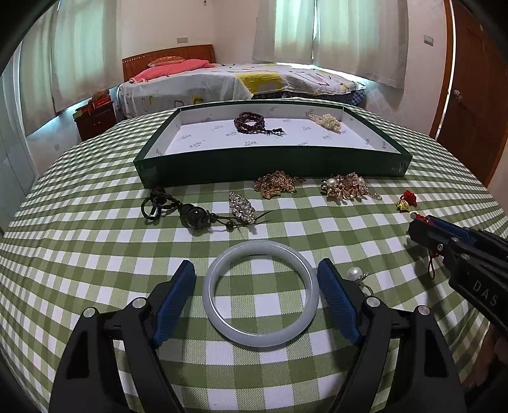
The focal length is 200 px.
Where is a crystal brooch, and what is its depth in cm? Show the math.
Position in the image: (243, 208)
Edge pixels: (233, 216), (249, 201)
Apparent size = √((249 - 233)² + (216 - 201)²) = 22 px
Physical size ≈ 1.8 cm
Distance = focal length × physical size / apparent size = 200 × 1.8 / 22 = 16.4 cm
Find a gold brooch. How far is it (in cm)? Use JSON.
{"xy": [276, 184], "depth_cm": 17.9}
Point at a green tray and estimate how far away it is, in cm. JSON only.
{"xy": [273, 167], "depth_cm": 18.6}
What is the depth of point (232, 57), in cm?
201.9
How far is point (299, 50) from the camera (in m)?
1.37
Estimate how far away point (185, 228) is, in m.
0.15
